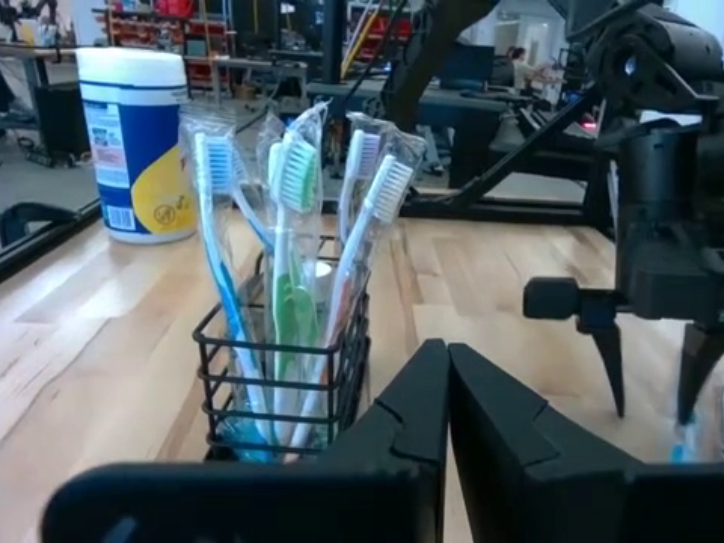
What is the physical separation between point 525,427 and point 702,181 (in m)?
0.300

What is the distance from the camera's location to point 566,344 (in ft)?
1.438

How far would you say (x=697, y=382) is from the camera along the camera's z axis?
0.316 metres

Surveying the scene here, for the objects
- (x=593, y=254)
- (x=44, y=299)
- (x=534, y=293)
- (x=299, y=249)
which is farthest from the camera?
(x=593, y=254)

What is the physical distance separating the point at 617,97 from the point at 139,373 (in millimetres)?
395

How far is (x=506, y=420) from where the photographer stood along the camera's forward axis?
6.8 centimetres

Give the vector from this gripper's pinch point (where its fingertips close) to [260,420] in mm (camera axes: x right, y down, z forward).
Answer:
(-75, 63, 169)

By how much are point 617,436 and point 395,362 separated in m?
0.175

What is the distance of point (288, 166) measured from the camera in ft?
0.739

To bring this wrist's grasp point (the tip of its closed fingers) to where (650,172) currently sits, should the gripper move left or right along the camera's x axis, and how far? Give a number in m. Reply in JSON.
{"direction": "right", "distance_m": 0.169}

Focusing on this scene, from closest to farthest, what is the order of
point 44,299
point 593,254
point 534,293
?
point 534,293
point 44,299
point 593,254

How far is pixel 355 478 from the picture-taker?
0.035 metres

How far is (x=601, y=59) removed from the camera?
0.324m

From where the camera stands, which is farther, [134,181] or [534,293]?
[134,181]

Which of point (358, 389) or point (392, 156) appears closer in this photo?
point (392, 156)

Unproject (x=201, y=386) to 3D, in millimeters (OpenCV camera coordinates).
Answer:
(-117, 85, 367)

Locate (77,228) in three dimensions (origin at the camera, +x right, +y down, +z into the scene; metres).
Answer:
(-0.347, -0.053, 0.627)

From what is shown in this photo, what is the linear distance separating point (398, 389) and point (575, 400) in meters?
0.340

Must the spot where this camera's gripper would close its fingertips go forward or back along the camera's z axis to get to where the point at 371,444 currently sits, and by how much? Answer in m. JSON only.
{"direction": "back", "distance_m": 0.047}

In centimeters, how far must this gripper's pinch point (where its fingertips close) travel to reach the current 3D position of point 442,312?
37.9

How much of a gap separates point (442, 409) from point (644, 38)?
33.8 centimetres

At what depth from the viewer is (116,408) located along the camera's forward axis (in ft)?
1.125

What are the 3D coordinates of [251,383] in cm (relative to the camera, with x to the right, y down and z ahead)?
(-5.9, 6.1, 26.9)

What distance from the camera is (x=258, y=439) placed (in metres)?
0.283

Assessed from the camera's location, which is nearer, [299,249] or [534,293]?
[299,249]

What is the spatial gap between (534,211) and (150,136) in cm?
54.4

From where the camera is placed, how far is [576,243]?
0.682 meters
